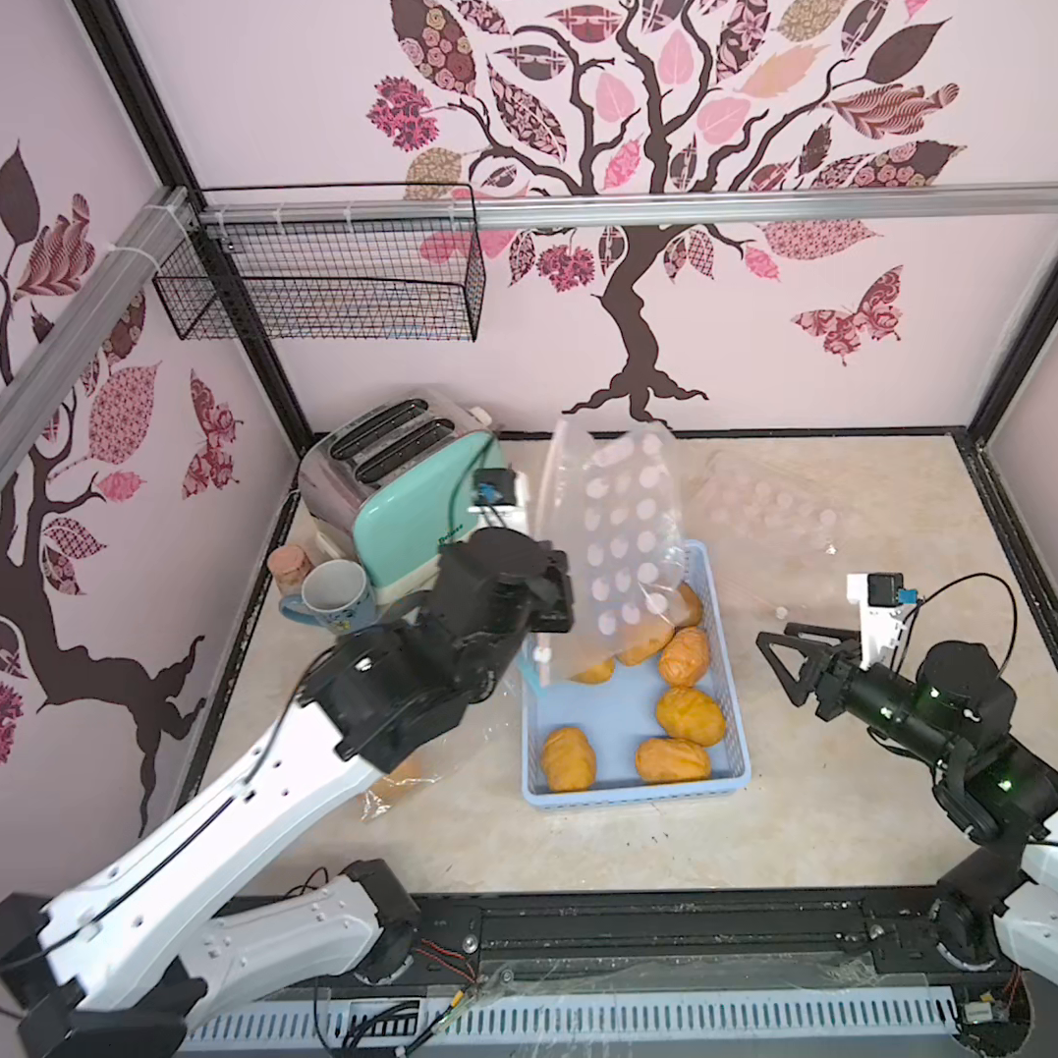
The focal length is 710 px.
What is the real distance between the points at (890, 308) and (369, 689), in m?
0.984
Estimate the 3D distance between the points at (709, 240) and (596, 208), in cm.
17.0
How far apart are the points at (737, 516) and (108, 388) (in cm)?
83.7
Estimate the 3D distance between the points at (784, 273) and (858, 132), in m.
0.214
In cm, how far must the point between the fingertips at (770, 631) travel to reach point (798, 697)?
9.1
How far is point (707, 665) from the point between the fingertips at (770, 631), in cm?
21.0
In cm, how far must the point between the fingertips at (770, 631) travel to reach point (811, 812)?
26.0
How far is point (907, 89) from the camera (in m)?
0.854
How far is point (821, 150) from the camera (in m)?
0.912
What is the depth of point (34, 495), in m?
0.693
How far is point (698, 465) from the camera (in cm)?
119.1
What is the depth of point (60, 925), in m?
0.389
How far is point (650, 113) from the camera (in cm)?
87.0
